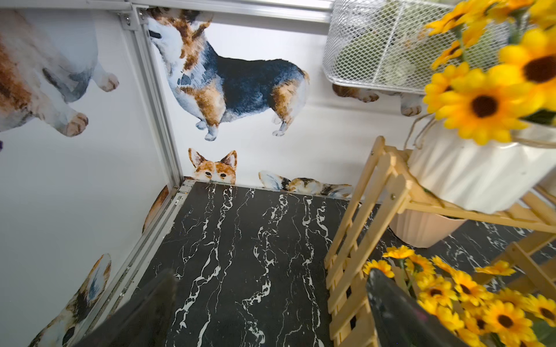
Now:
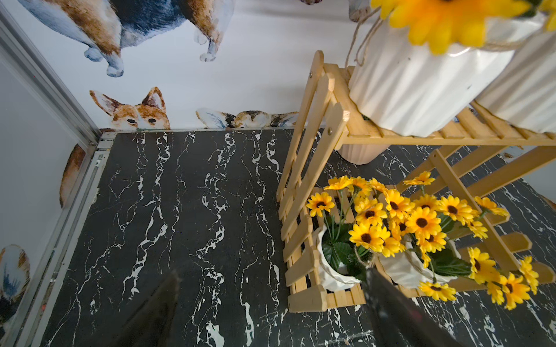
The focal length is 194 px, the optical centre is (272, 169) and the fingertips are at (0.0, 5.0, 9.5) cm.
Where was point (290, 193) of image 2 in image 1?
[342, 259]
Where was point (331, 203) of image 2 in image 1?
[390, 272]
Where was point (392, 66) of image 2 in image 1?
[448, 151]
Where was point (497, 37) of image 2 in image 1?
[540, 138]
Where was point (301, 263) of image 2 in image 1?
[352, 338]
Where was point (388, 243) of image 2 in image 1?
[463, 334]
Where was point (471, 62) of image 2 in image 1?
[521, 154]
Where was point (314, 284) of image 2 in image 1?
out of view
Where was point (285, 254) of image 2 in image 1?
[332, 330]
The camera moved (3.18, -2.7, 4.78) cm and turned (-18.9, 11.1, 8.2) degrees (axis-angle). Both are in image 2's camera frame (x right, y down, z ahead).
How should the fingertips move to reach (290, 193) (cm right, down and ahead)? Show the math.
In image 1: (342, 259)
Lens distortion: small
With the camera's turn undone = (342, 259) rotated by (18.9, -11.1, -8.2) degrees = (304, 180)
Disparity in x = 304 - 290 = 14 px
Pixels from centre = 304 - 272 = 32 px
Depth = (focal length * move right - pixels from centre * move ahead) / disparity = (194 * 3.18 - 32 * 4.78) / 14 = (616.92 - 152.96) / 14 = 463.96 / 14 = 33.1 cm
Right of the camera ~ 3.0 cm
Down from the camera ~ 3.8 cm
From the fingertips = (right, down, depth) - fingertips = (3.0, 3.8, 33.1) - (0.0, 5.0, 9.5) = (3.0, -1.2, 23.6) cm
Is that point where the fingertips would close? no
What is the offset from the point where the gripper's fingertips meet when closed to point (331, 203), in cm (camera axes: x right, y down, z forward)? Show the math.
In image 1: (390, 272)
Lens distortion: small, but non-square pixels can throw off triangulation
Depth by eye ~ 25.0 cm
Right of the camera ~ 7.7 cm
Down from the camera ~ 4.1 cm
From the fingertips = (right, down, depth) - fingertips = (7.7, 4.1, 25.0) - (0.0, 5.0, 9.5) = (7.7, -0.9, 15.5) cm
Is that point where the fingertips would close? no
